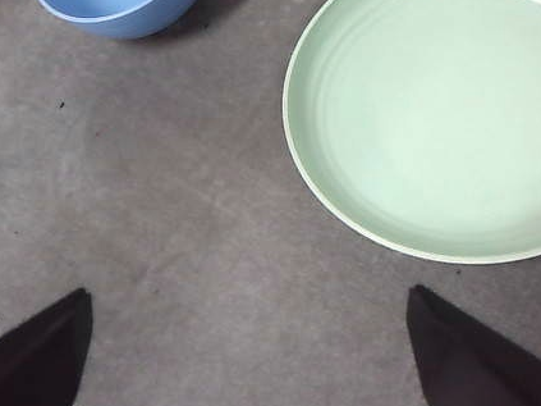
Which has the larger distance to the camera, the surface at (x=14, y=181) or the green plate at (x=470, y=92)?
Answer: the surface at (x=14, y=181)
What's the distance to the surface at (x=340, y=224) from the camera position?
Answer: 13.2 inches
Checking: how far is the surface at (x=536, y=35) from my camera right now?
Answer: 13.2 inches
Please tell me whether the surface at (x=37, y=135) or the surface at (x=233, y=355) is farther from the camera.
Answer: the surface at (x=37, y=135)
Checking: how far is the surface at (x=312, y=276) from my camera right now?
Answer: 13.0 inches
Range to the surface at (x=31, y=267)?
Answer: 14.9 inches
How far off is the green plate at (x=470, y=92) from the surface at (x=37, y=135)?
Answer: 11.7 inches
